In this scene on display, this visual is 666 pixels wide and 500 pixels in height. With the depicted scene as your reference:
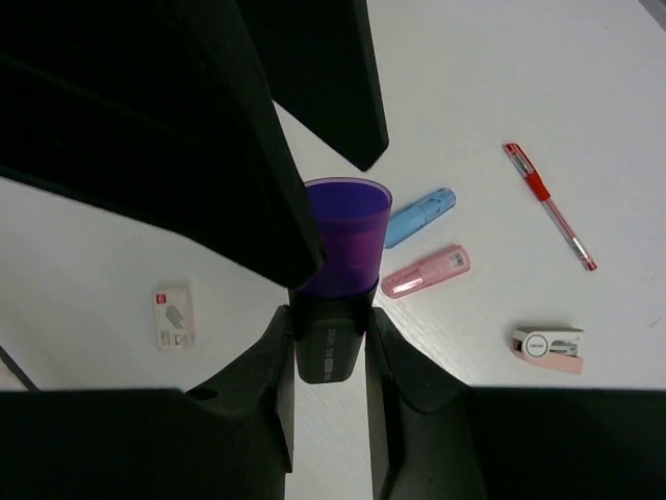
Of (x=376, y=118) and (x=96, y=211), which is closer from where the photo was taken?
(x=376, y=118)

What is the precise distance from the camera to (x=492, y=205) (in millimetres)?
401

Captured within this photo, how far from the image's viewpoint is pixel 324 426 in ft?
1.255

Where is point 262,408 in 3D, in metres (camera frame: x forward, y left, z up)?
(0.068, 0.013, -0.026)

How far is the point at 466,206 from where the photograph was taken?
399 mm

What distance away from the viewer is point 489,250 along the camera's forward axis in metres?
0.398

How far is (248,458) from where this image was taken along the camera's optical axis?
5.8cm

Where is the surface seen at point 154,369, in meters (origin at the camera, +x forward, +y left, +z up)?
(0.376, 0.172, -0.106)

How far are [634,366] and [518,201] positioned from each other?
7.86 inches

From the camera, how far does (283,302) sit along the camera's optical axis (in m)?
0.386

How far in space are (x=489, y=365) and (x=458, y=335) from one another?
0.137 ft

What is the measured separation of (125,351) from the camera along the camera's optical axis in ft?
1.232

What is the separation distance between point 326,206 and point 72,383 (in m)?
0.388

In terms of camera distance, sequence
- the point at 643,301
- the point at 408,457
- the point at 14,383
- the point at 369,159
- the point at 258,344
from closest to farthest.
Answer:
the point at 408,457 < the point at 258,344 < the point at 369,159 < the point at 14,383 < the point at 643,301

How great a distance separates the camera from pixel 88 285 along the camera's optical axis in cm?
37.6

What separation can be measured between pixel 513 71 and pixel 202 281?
0.370 m

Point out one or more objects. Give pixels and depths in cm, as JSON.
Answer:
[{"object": "black highlighter", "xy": [332, 335], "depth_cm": 12.9}, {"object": "red pen", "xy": [549, 205], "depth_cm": 40.2}]

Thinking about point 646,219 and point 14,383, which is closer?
point 14,383
